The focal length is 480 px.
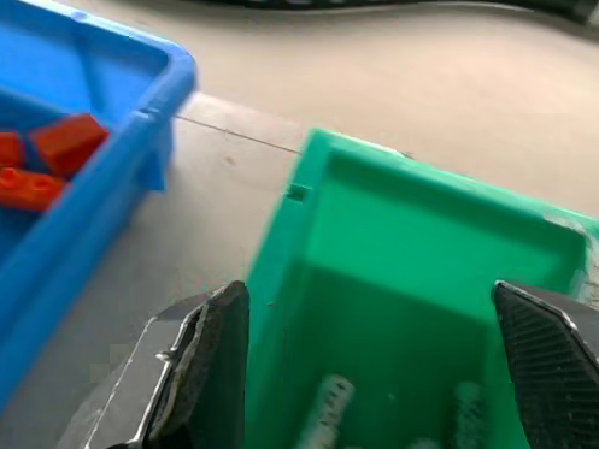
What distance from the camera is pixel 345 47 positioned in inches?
13.57

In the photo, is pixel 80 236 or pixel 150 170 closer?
pixel 80 236

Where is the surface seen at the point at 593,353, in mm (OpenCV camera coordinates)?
(42, 18, 65)

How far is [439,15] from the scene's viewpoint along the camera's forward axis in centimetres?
38.4

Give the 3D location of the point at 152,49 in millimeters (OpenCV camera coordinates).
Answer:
(-65, -78, 217)

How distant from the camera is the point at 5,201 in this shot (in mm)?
222

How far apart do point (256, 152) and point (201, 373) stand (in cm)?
21.5

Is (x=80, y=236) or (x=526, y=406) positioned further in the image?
(x=80, y=236)

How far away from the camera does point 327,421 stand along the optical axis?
0.597 feet

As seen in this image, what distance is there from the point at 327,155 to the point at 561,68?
28.3 cm

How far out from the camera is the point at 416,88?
0.327 metres

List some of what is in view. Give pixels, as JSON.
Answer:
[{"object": "green bin", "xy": [418, 261]}]

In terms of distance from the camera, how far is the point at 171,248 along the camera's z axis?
229 mm

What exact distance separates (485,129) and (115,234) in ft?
0.768

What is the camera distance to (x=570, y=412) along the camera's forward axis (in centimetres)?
6.8

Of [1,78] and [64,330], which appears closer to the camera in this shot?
[64,330]

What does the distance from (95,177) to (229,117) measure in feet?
0.415

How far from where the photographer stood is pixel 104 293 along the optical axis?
21.1 cm
